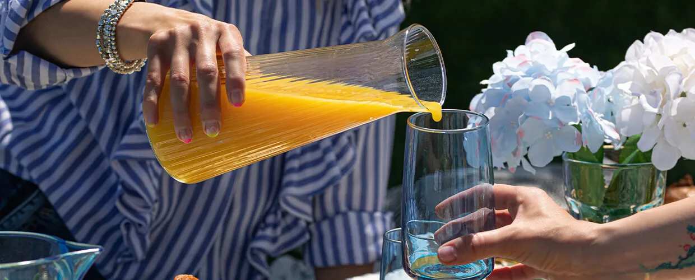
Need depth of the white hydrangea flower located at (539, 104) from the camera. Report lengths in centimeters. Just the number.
96.7
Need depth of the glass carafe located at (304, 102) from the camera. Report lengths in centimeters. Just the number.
84.5
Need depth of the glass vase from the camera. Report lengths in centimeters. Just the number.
98.8
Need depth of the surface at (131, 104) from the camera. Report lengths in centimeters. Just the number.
120.6
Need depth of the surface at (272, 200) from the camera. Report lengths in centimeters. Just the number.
131.5
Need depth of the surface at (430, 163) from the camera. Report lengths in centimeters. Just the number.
81.3
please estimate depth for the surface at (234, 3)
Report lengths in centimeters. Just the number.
123.4
